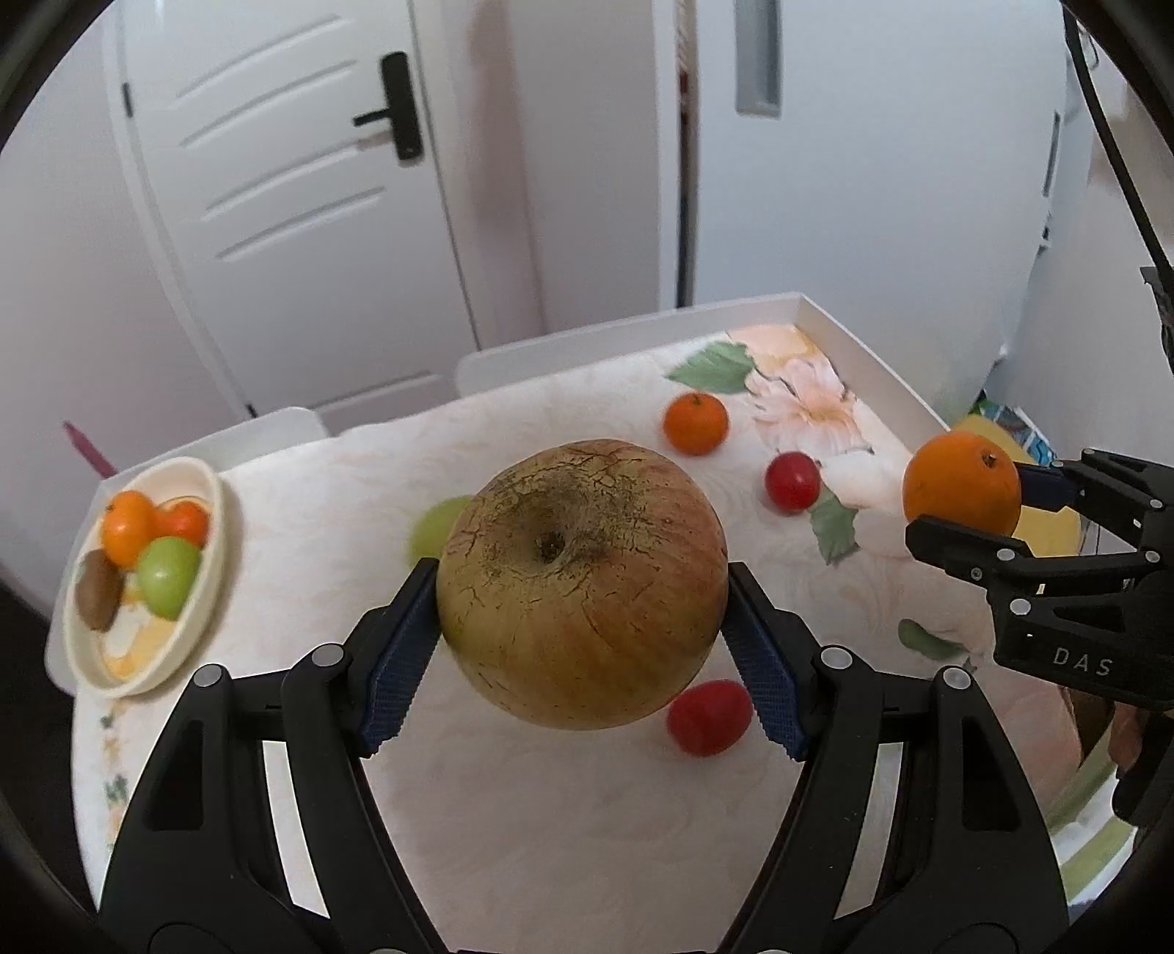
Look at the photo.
Which is further off, the cream bowl or the large russet apple? Answer in JSON.
Answer: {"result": "cream bowl"}
will need to grip the tangerine, how wide is it
Report lengths in centimeters. Answer in JSON.
Answer: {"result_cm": 4}
Give the 3D distance separating the cream bowl near x=210, y=573 and the large russet apple near x=584, y=580. Report lengths in centimeters. Answer in JSON.
Answer: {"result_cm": 24}
